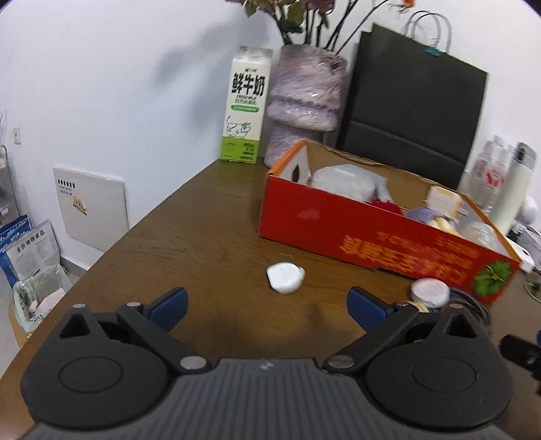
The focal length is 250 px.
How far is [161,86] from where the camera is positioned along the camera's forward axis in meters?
0.53

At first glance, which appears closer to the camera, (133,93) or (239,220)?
(239,220)

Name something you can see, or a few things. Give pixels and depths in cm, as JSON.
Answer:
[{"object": "milk carton", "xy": [243, 108], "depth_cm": 43.2}, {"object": "round white disc", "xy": [429, 292], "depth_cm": 21.1}, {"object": "red cardboard box", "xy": [372, 237], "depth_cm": 23.2}, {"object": "small white case", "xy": [286, 277], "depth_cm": 20.9}]

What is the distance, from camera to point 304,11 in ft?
1.00

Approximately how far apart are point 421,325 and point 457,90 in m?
0.47

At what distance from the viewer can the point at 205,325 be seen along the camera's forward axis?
169 millimetres

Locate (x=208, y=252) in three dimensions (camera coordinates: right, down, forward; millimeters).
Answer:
(-59, 25, 240)

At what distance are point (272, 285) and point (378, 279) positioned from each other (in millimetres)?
118

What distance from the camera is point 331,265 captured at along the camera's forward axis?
25.0 centimetres

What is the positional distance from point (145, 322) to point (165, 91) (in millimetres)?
629

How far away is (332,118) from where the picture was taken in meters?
0.41

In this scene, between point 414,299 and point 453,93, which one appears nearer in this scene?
point 414,299

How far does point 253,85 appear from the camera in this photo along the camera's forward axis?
408mm

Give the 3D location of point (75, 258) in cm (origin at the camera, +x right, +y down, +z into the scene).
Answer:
(-93.9, 15.5, 96.0)

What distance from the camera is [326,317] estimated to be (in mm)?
192

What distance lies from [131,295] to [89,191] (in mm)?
781

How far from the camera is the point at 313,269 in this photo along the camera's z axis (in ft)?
0.80

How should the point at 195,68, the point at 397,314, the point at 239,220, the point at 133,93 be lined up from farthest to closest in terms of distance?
the point at 133,93
the point at 195,68
the point at 239,220
the point at 397,314
